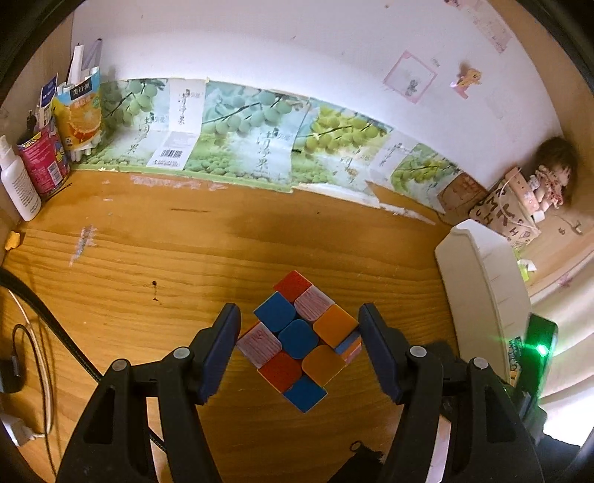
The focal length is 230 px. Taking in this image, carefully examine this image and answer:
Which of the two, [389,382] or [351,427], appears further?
[351,427]

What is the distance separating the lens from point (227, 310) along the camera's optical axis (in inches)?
4.13

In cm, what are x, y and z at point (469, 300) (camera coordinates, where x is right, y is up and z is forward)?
(25.5, -7.7, 26.3)

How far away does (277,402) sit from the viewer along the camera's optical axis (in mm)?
171

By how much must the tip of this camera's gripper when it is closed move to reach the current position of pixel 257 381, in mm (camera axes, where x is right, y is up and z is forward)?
(-36, -83, 46)

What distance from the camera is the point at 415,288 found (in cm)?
29.8

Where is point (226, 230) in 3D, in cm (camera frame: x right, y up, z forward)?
(-7.9, 1.9, 24.6)

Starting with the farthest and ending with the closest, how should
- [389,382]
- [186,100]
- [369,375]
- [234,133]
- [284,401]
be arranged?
[234,133]
[186,100]
[369,375]
[284,401]
[389,382]

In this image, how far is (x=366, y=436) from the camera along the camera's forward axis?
170 mm

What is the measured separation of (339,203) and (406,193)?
195 millimetres

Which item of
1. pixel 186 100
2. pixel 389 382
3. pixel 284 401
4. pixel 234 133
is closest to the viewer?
pixel 389 382

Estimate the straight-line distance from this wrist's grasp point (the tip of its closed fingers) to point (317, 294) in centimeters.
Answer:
1.6

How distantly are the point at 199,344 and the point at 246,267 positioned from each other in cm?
15.3

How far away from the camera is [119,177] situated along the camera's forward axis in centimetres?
23.0

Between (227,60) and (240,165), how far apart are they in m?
0.16

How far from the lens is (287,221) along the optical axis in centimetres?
28.2

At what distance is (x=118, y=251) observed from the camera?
0.614 feet

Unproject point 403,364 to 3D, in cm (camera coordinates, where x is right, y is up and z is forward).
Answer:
(3.9, -4.3, 7.0)

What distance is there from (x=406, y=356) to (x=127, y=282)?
23.4 centimetres

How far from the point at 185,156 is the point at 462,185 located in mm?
594

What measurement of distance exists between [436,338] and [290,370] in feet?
0.87

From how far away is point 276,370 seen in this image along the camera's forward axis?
0.347ft

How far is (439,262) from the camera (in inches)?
13.20

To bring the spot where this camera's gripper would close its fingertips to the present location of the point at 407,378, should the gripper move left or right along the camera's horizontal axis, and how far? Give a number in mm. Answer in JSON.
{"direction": "right", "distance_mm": 39}

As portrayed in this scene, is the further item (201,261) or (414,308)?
(414,308)

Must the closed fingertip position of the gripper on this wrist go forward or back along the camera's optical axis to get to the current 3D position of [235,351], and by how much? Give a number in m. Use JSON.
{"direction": "forward", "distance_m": 0.054}
